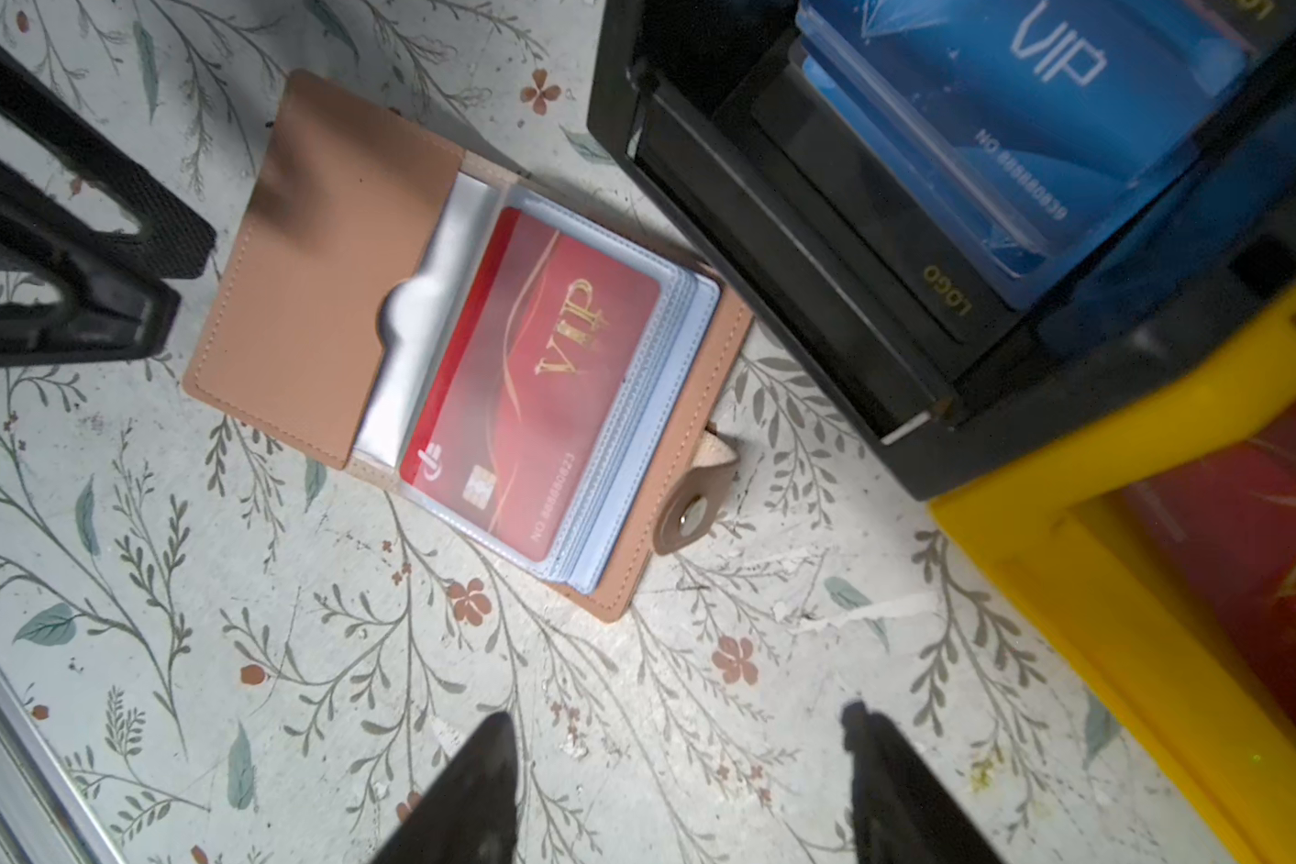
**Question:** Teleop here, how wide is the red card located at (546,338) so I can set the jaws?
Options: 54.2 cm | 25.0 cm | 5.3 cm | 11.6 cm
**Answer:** 5.3 cm

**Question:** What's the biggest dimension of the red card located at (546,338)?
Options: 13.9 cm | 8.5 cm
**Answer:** 8.5 cm

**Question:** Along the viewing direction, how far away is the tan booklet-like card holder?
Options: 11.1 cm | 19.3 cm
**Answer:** 19.3 cm

